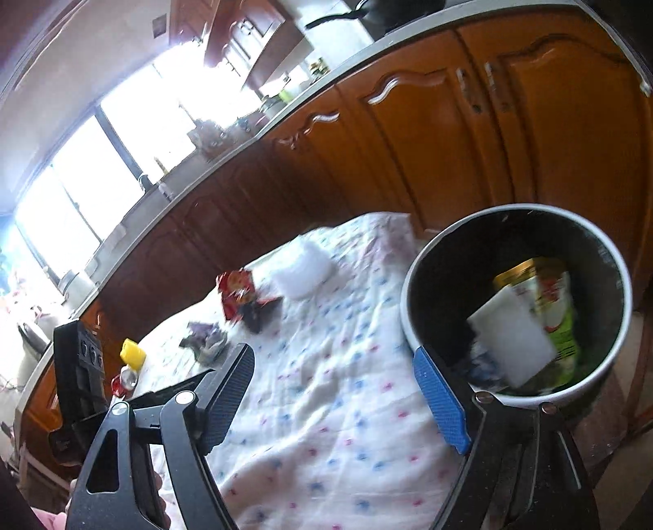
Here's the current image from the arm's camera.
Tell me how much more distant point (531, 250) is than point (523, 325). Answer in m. 0.047 metres
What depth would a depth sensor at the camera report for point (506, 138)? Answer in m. 0.385 metres
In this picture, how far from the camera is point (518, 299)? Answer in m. 0.162 metres
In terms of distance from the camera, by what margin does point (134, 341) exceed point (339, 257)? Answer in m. 0.892 metres
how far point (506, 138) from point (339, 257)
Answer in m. 0.472 metres
